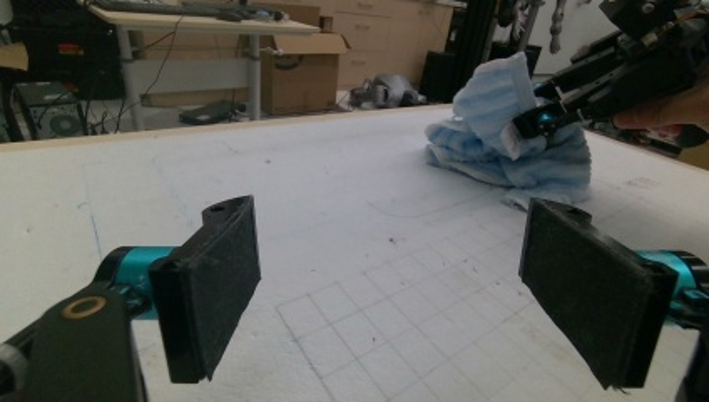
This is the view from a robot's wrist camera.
Question: what is distance between the desk located at (183, 25) and point (363, 330)
Use centimeters.
Answer: 141.2

Question: How distant is point (243, 118) from point (169, 99) (centimeters)?
Answer: 51.2

Question: Tell me how far into the scene the desk located at (183, 25) sits, measured from the camera. Use centimeters.
Answer: 126.5

Question: Does the camera see point (372, 138) from a shorter distance than point (243, 118)? Yes or no?
Answer: yes

Question: Depth estimate for point (169, 99), please. Use centimeters.
Answer: 228.6

Question: If you measured straight from point (547, 159) to point (372, 138) with a ruler, what would you get (centimeters)?
Answer: 19.3

Question: Which is nearer to us in this shot, point (234, 149) or point (358, 41)?
Answer: point (234, 149)

Question: Tell me the distance from the viewpoint to point (363, 330). Use centimeters.
Answer: 18.8

